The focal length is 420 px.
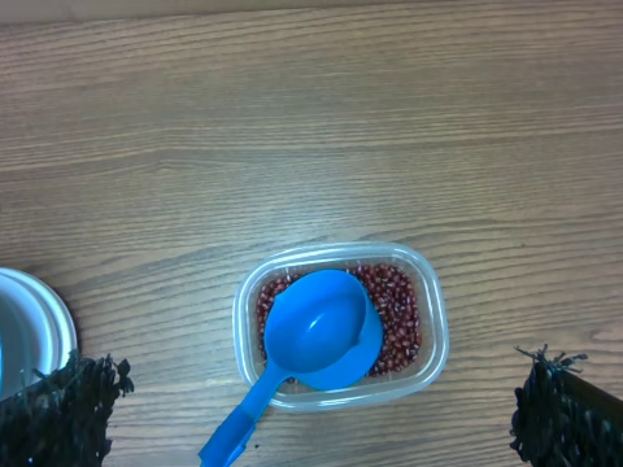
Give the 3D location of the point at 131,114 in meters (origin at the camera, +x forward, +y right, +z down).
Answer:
(0.424, -0.180, -0.119)

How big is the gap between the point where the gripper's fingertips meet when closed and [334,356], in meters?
0.195

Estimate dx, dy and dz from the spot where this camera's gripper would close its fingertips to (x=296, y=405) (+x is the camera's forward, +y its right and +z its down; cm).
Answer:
(21.0, -1.3, 9.0)

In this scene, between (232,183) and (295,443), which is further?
(232,183)

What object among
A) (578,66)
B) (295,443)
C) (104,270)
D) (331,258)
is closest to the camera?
(331,258)

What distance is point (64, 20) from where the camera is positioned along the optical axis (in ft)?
1.453

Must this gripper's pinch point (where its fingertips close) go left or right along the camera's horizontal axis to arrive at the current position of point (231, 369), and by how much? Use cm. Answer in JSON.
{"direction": "left", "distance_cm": 7.3}

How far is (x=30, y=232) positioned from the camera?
396 mm

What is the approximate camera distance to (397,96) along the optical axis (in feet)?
1.436

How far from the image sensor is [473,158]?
1.397ft

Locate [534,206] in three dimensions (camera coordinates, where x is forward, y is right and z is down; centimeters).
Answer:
(41.7, 22.5, -2.7)

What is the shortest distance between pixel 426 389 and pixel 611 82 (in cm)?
39.0

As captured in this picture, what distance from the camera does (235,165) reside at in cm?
41.6

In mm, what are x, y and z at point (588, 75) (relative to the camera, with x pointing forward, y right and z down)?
(451, 306, -174)

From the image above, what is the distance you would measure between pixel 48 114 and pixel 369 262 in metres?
0.348

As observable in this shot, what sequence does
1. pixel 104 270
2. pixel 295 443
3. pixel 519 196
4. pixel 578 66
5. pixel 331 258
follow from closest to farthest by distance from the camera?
pixel 331 258
pixel 295 443
pixel 104 270
pixel 519 196
pixel 578 66

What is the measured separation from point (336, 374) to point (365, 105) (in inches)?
10.72

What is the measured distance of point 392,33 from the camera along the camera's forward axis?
453 millimetres

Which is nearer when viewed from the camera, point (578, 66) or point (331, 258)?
point (331, 258)

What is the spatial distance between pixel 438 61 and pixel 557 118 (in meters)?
0.141

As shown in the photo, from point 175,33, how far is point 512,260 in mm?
416

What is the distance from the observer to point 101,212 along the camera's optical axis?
402mm

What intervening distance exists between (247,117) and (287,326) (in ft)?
0.751

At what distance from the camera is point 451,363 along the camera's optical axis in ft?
1.254

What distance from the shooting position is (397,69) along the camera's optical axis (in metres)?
0.444

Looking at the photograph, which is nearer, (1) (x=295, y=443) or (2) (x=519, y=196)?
(1) (x=295, y=443)

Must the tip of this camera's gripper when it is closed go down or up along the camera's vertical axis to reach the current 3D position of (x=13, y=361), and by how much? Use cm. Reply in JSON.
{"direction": "down", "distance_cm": 5.2}
